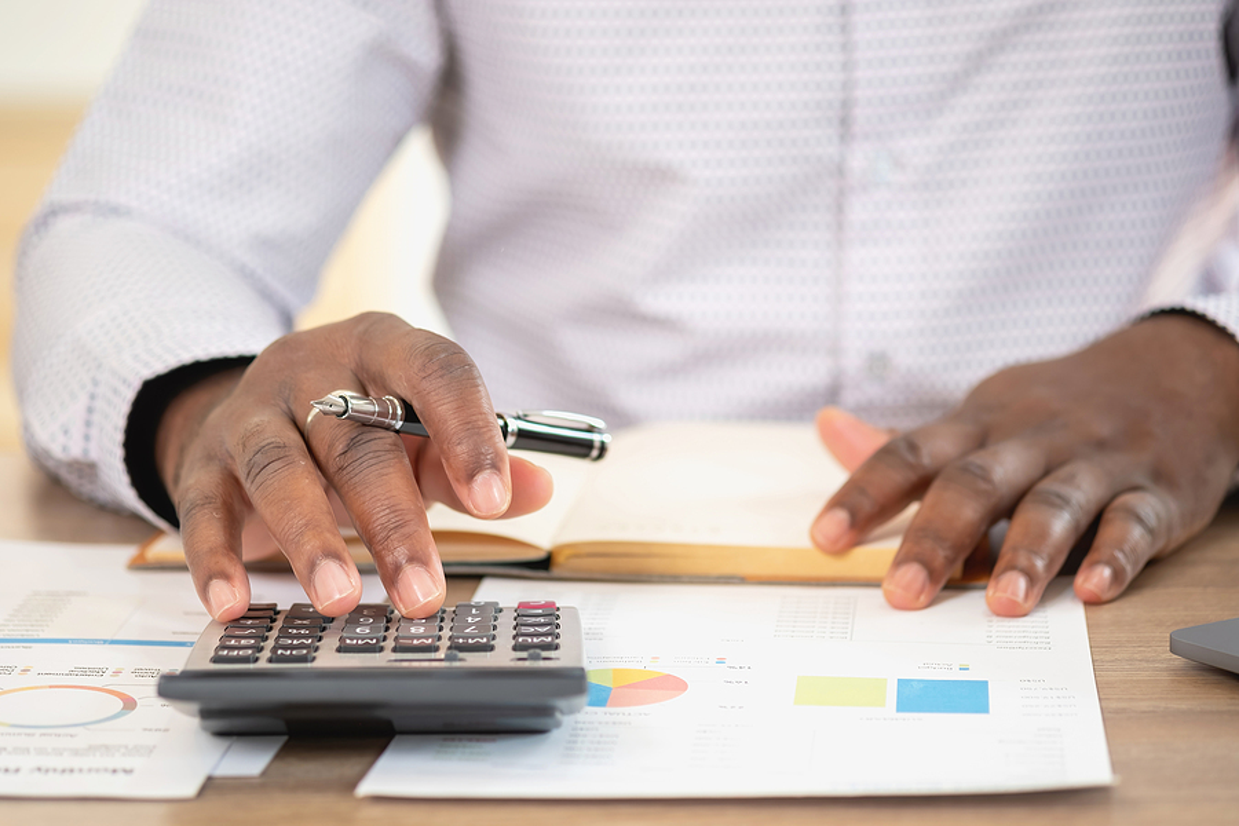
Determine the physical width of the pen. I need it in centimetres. Around 1.0 centimeters, I'd say.
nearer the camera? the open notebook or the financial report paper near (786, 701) The financial report paper, it seems.
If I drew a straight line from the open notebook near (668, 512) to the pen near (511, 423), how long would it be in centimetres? Around 10.1 centimeters, point to point.
